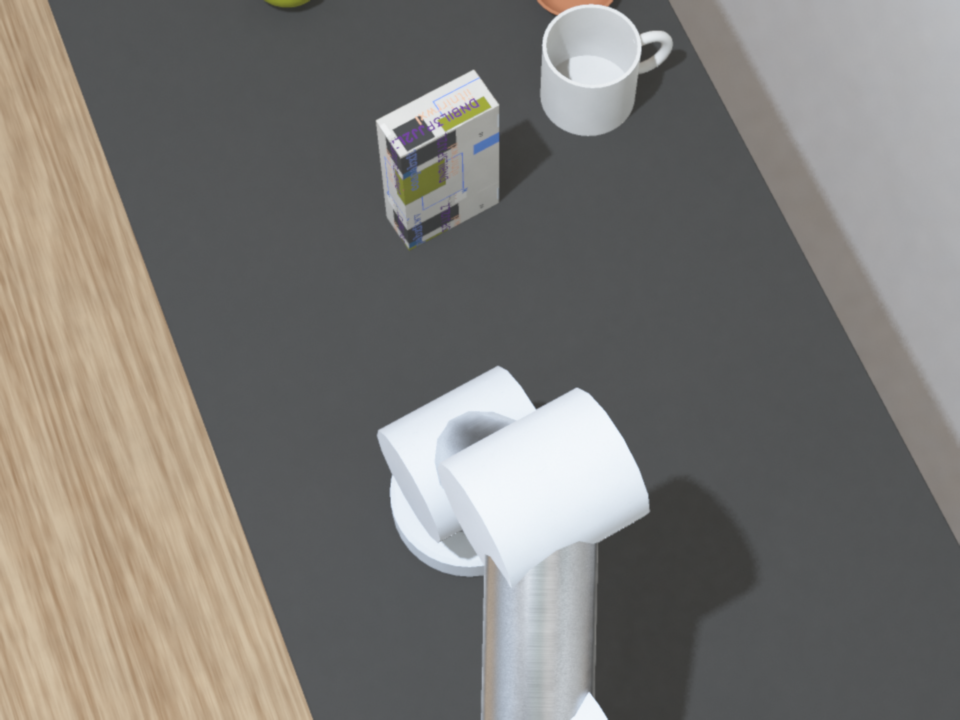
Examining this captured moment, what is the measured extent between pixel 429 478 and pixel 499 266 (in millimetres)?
316

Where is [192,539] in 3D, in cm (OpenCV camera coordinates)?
(-38.2, 23.8, 243.1)

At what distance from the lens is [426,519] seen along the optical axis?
144.6 centimetres

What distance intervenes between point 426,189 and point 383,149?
56 millimetres

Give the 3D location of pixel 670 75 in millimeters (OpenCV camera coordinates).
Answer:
(181, -270, 1740)

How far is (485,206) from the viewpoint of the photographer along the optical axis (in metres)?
1.676

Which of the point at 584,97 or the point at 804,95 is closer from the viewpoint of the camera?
the point at 584,97

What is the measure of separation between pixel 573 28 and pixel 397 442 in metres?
0.490

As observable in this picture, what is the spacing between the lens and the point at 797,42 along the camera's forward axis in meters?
2.259

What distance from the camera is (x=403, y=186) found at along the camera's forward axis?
1557mm

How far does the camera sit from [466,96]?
1533mm

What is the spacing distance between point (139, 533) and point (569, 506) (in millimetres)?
1328

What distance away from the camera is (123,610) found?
94.17 inches

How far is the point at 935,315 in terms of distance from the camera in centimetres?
215.1

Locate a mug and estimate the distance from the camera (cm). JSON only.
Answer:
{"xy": [594, 60], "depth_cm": 174.3}

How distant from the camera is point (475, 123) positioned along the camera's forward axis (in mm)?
1534

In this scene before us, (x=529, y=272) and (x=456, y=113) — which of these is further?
(x=529, y=272)

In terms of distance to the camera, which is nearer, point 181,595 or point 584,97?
point 584,97
